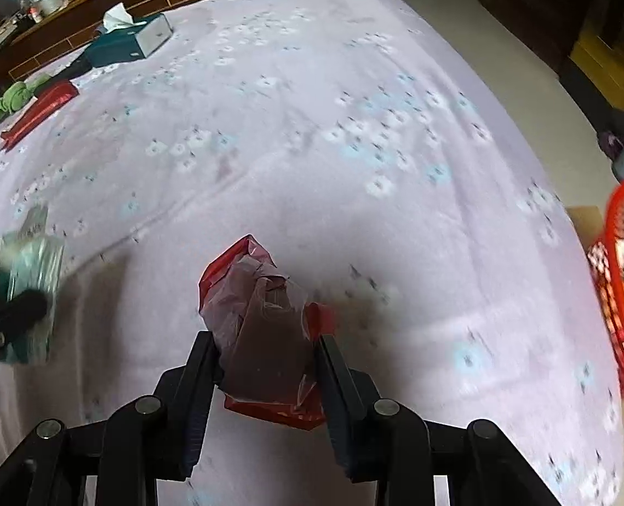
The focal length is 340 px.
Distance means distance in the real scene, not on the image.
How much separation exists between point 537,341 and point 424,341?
81 millimetres

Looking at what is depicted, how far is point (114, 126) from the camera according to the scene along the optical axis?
0.347 meters

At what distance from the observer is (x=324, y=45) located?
378 mm

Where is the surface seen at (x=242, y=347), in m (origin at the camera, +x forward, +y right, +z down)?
(0.106, -0.022, 0.031)

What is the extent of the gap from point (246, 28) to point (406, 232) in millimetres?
429

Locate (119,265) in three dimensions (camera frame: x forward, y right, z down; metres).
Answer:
(0.245, -0.158, 0.010)

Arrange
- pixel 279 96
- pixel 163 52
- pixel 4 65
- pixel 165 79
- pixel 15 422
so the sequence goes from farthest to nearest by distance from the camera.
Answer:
1. pixel 4 65
2. pixel 163 52
3. pixel 165 79
4. pixel 279 96
5. pixel 15 422

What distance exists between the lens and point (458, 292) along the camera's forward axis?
0.206 m

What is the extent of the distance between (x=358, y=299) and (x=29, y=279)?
0.196m

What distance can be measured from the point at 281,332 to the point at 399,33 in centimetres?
44.4

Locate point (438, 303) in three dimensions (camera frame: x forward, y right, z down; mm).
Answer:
(205, 82, 32)

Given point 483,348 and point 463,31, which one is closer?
point 483,348

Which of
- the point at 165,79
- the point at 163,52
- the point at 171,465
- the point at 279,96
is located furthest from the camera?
the point at 163,52

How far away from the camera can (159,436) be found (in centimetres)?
6.5

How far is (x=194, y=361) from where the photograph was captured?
96 mm

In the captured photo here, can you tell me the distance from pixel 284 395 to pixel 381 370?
0.316 ft

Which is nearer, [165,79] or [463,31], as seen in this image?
[165,79]

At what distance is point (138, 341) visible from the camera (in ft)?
0.694

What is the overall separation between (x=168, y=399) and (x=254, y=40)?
0.480 meters

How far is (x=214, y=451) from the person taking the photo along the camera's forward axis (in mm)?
172

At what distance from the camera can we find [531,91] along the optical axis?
4.749ft

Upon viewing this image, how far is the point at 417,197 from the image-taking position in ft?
0.806

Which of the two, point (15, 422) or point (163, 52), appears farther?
point (163, 52)
